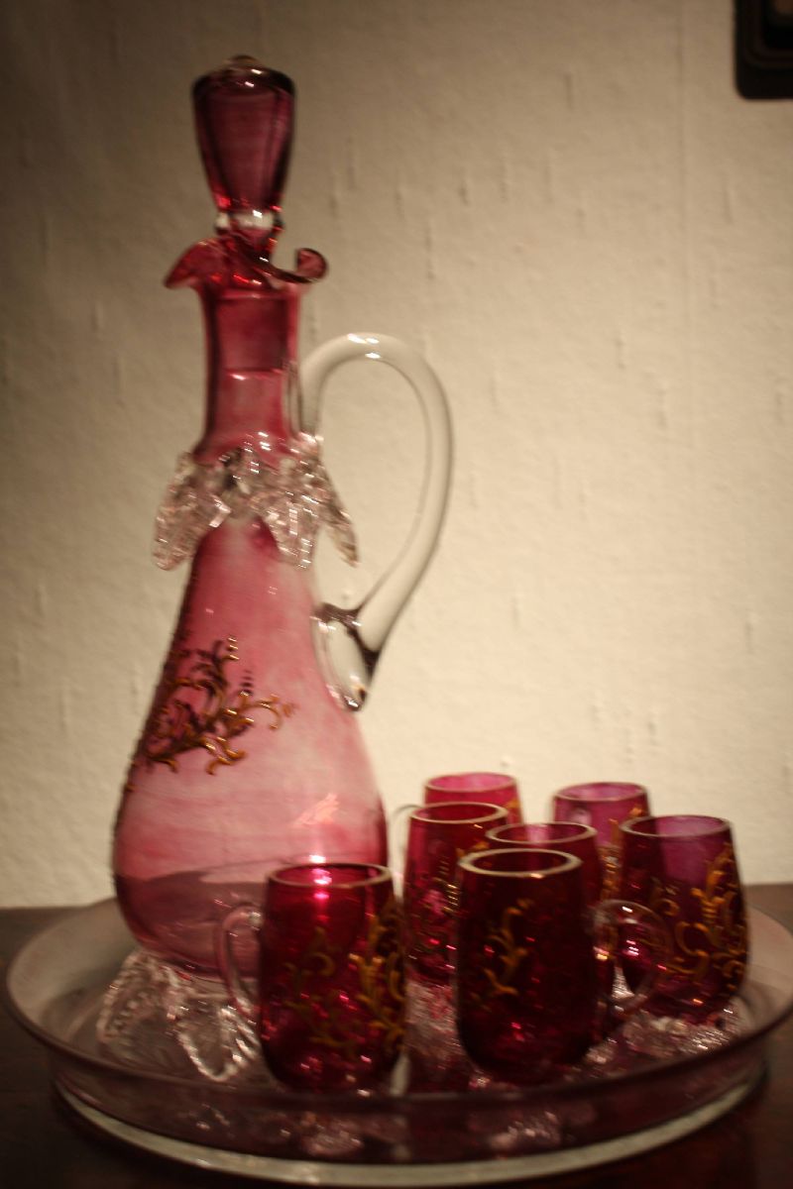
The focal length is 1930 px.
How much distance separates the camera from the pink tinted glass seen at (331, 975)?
451 mm.

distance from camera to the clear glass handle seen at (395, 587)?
542 mm.

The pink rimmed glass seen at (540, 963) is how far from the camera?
456 mm.

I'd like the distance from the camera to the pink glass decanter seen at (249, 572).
526 mm.

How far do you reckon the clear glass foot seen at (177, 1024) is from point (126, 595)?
245 mm.

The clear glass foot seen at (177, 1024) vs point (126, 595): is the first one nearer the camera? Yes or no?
Yes.

